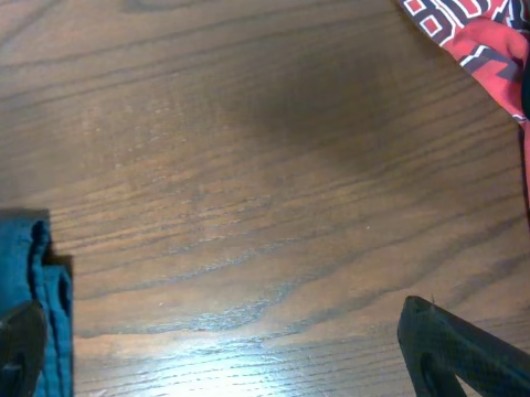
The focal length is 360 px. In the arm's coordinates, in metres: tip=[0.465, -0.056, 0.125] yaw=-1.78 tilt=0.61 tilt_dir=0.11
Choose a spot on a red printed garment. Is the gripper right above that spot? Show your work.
Red printed garment: at (472, 40)
Going straight down, the gripper lands at: (266, 284)
Offset right in the image ≈ 0.118 m
Offset up in the image ≈ 0.138 m
Image right, in the arm's axes = (cos(yaw), sin(yaw)) = (cos(-1.78), sin(-1.78)) = (-0.208, -0.978)
Image up, in the arm's axes = (-sin(yaw), cos(yaw)) = (0.978, -0.208)
Move = offset right × image right + offset up × image up = 0.118 × (-0.208, -0.978) + 0.138 × (0.978, -0.208) = (0.110, -0.144) m
Goal = tip + move = (0.465, -0.056) + (0.110, -0.144) = (0.575, -0.200) m
Distance to move = √(0.110² + (-0.144)²) = 0.181 m
Lined up (within 0.02 m)? 0.181 ≥ 0.02, so no
